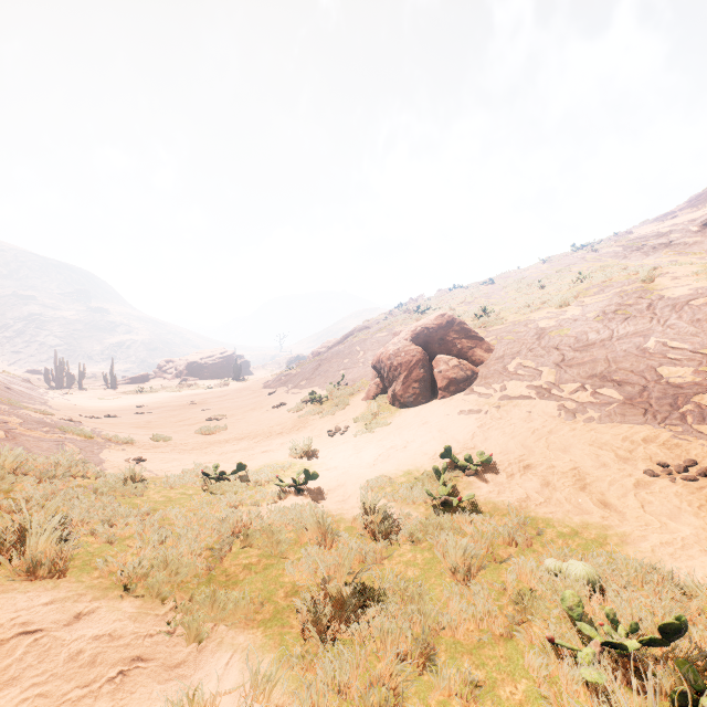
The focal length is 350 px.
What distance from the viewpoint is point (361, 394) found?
41.9 feet

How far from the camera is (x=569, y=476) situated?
5227mm

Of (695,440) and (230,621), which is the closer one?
(230,621)

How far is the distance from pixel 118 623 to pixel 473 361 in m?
10.1

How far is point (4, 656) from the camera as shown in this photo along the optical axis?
226 cm

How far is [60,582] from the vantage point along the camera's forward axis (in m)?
2.97

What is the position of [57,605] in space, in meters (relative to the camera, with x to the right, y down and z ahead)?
(-2.29, 1.95, 2.74)

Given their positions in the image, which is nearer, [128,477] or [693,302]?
[128,477]

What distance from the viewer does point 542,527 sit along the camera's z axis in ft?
13.6

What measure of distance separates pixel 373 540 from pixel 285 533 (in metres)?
1.07

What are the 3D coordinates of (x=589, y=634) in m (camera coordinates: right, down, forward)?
(1.62, 1.93, 2.42)

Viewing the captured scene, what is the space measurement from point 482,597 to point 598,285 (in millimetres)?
12634

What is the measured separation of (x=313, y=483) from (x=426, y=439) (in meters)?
2.80

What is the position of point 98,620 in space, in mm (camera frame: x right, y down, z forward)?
(-1927, 2019, 2676)

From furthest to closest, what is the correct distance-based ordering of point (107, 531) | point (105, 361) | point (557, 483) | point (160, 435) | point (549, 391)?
point (105, 361), point (160, 435), point (549, 391), point (557, 483), point (107, 531)

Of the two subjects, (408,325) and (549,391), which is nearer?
(549,391)

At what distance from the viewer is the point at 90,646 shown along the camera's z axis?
238 centimetres

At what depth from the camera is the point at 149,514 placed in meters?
4.48

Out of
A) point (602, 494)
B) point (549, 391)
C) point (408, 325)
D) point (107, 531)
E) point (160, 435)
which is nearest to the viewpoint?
point (107, 531)

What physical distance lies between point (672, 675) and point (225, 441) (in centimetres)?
962

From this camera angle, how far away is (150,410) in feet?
60.6

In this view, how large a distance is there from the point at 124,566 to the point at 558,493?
16.9 feet

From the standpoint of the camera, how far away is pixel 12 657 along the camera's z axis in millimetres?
2252
